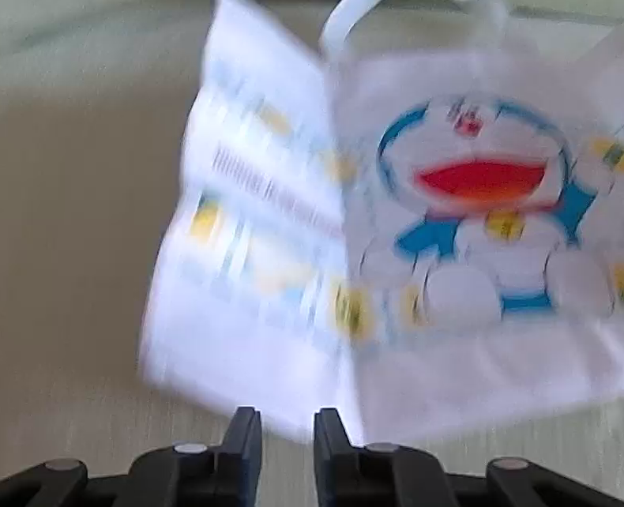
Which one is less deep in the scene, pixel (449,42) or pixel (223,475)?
pixel (223,475)
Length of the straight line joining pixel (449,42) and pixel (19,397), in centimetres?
39.4
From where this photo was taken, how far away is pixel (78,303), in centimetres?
31.8
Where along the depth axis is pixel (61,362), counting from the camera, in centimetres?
29.4
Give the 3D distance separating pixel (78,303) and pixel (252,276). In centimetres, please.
14.3
